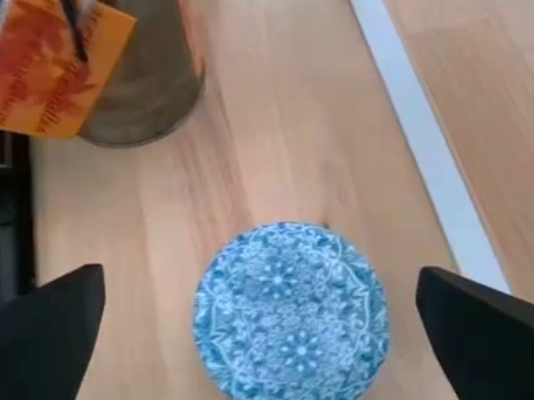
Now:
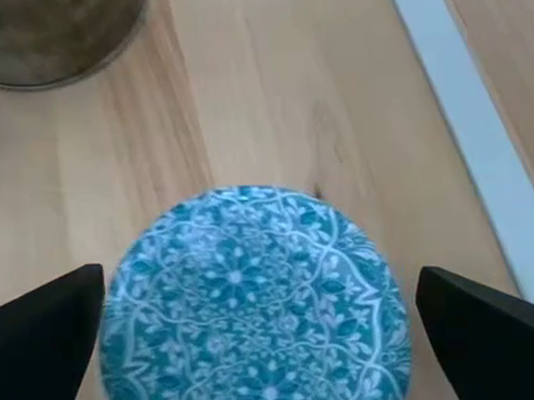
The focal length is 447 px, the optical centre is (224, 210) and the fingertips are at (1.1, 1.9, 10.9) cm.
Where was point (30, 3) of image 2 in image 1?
[134, 96]
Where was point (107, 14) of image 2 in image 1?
[179, 97]
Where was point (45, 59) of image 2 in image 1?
[135, 127]
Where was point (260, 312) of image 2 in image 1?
[293, 301]
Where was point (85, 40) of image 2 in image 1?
[163, 115]
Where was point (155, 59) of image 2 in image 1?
[209, 126]
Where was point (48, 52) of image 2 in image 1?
[138, 123]
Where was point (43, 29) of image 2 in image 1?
[137, 110]
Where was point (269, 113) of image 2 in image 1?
[291, 166]
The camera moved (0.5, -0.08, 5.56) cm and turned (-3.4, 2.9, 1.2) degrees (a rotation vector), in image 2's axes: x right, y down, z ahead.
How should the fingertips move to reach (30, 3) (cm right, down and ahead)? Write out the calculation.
Match in image 1: (134, 96)
Lens distortion: small
Without the rotation = (134, 96) rotated by (3.4, -2.9, -1.2) degrees = (106, 68)
Shift in x = 106 − 30 = 76 px
Pixels from centre = 106 − 224 = -118 px
Depth = (focal length × move right − pixels from centre × move ahead) ÷ shift = (447 × 0.5 − (-118) × 5.56) ÷ 76 = (223.5 − (-656.08)) ÷ 76 = 879.58 ÷ 76 = 11.6 cm
Right of the camera = (x − centre x) × depth ÷ focal length = (30 − 224) × 11.6 ÷ 447 = -5.0 cm
Down from the camera = (y − centre y) × depth ÷ focal length = (3 − 210) × 11.6 ÷ 447 = -5.4 cm
Offset = (right, down, depth) − fingertips = (-5.0, -5.4, 11.6) − (1.1, 1.9, 10.9) = (-6.1, -7.3, 0.7) cm
Between the fingers? no
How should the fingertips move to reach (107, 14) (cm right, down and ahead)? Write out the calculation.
Match in image 1: (179, 97)
Lens distortion: small
Without the rotation = (179, 97) rotated by (3.4, -2.9, -1.2) degrees = (152, 69)
Shift in y = 69 − 14 = 55 px
Pixels from centre = 69 − 210 = -141 px
Depth = (focal length × move down − pixels from centre × move ahead) ÷ shift = (447 × (-0.08) − (-141) × 5.56) ÷ 55 = (-35.76 − (-783.96)) ÷ 55 = 748.2 ÷ 55 = 13.6 cm
Right of the camera = (x − centre x) × depth ÷ focal length = (107 − 224) × 13.6 ÷ 447 = -3.6 cm
Down from the camera = (y − centre y) × depth ÷ focal length = (14 − 210) × 13.6 ÷ 447 = -6.0 cm
Offset = (right, down, depth) − fingertips = (-3.6, -6.0, 13.6) − (1.1, 1.9, 10.9) = (-4.7, -7.9, 2.7) cm
Between the fingers? no
